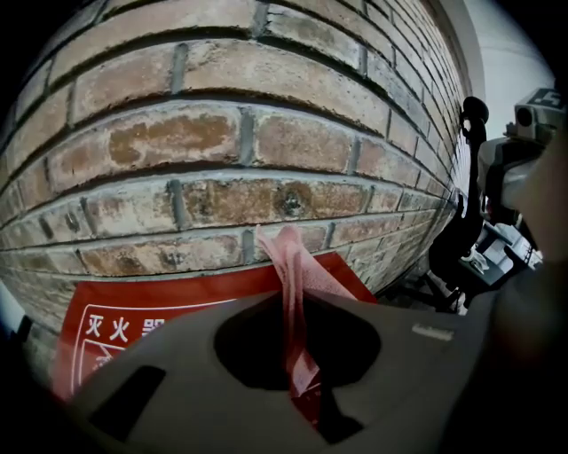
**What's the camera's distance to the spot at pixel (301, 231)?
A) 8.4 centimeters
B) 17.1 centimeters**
B) 17.1 centimeters

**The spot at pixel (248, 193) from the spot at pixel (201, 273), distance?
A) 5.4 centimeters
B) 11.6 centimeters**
B) 11.6 centimeters

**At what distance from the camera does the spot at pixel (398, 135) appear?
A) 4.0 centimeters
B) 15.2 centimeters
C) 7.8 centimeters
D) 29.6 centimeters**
B) 15.2 centimeters

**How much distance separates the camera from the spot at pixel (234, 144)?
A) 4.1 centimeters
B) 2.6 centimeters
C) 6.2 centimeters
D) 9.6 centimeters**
D) 9.6 centimeters

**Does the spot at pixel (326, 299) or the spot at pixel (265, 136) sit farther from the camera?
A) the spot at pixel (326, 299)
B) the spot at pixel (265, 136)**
B) the spot at pixel (265, 136)

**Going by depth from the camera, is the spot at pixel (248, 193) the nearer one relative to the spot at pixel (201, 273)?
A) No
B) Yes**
B) Yes

